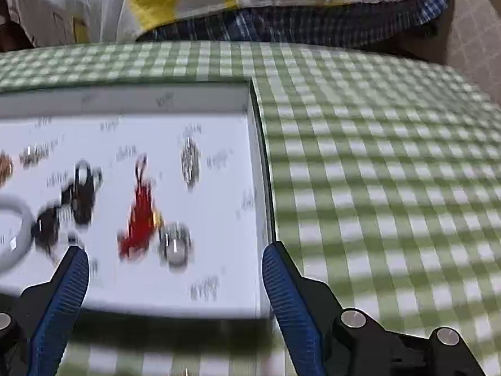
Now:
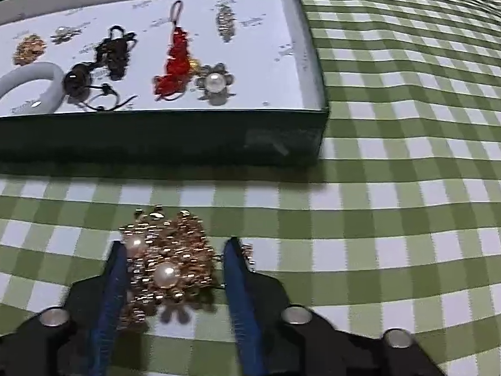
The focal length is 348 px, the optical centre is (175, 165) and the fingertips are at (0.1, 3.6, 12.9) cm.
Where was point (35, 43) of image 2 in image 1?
[3, 163]
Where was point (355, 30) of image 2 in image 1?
[319, 165]
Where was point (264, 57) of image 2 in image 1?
[225, 211]
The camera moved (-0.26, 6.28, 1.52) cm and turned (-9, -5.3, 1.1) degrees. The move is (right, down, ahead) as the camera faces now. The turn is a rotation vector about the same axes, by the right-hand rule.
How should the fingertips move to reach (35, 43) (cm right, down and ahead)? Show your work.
In image 1: (3, 163)
Lens distortion: too large to triangulate
Depth by eye ~ 27.0 cm
Right of the camera ~ -12.2 cm
Down from the camera ~ -10.6 cm
Offset = (right, down, depth) - fingertips = (-12.2, -10.6, 27.0) - (0.1, 3.6, 12.9) = (-12.3, -14.2, 14.1) cm
If I closed now, would that point be between the fingertips? no
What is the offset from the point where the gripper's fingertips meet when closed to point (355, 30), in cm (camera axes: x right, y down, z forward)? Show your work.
In image 1: (319, 165)
Lens distortion: too large to triangulate
Depth by eye ~ 22.8 cm
Right of the camera ~ 13.9 cm
Down from the camera ~ -10.4 cm
Offset = (right, down, depth) - fingertips = (13.9, -10.4, 22.8) - (0.1, 3.6, 12.9) = (13.8, -14.0, 9.9) cm
If I closed now, would that point be between the fingertips? no
